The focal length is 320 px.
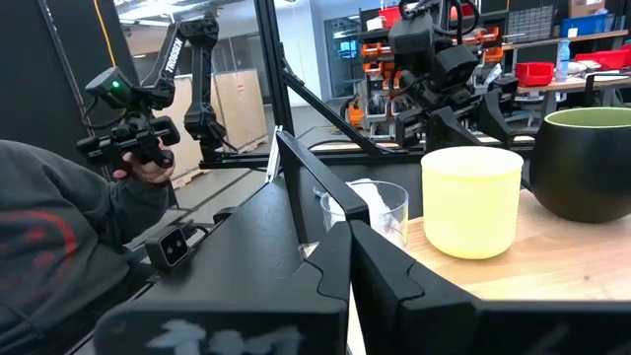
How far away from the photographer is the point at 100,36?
6.666 feet

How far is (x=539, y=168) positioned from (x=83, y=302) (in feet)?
2.160

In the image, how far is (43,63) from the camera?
5.779 ft

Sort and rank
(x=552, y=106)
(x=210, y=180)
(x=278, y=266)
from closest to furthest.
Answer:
1. (x=278, y=266)
2. (x=552, y=106)
3. (x=210, y=180)

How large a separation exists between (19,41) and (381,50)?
2.024 m

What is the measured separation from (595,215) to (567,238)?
3.1cm

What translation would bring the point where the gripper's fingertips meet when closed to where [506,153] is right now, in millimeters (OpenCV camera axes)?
(169, -42, 191)

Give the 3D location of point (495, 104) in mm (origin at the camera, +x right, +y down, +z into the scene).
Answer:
(241, -99, 427)

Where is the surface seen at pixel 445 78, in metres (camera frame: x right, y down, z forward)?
(0.173, -0.133, 0.426)

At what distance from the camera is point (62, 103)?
183.8 cm

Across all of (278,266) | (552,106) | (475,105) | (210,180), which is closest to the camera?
(278,266)

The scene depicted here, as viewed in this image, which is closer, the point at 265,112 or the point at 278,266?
the point at 278,266

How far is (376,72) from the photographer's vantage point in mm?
2181

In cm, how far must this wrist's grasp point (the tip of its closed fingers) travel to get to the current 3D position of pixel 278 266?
31.7

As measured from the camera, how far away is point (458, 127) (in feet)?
1.376

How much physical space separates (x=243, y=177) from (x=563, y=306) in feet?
10.777

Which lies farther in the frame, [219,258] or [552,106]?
[552,106]

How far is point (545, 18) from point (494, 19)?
1.914m

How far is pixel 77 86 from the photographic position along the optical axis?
6.239 ft

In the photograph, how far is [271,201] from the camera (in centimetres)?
60.3

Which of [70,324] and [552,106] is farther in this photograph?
[552,106]

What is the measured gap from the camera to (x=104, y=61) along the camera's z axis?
205.0 cm

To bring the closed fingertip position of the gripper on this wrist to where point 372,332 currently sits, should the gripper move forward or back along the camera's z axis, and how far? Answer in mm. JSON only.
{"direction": "back", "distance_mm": 32}

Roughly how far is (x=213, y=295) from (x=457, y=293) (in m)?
0.365

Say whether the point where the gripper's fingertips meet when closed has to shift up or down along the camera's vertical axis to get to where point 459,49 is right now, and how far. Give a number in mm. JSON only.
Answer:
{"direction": "up", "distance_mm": 188}

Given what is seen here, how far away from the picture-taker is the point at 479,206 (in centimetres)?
26.7

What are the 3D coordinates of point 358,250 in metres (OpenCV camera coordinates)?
(0.011, 0.020, 0.086)
